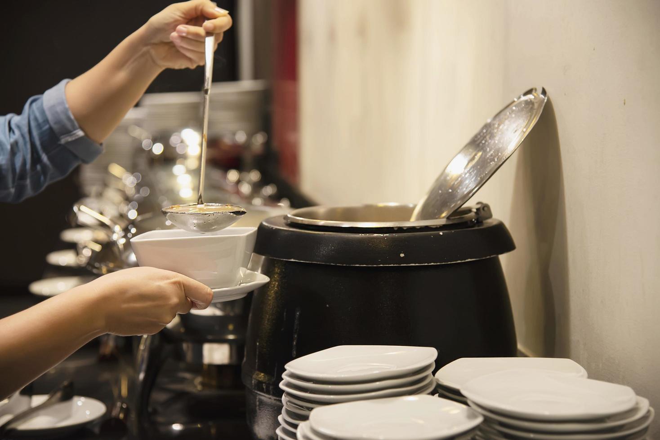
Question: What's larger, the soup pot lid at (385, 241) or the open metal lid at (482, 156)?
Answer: the soup pot lid

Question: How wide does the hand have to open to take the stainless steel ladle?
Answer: 0.09m

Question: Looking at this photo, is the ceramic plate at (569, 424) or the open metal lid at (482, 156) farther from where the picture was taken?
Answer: the open metal lid

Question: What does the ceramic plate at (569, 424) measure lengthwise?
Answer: 0.17m

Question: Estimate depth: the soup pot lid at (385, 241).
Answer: 1.22m

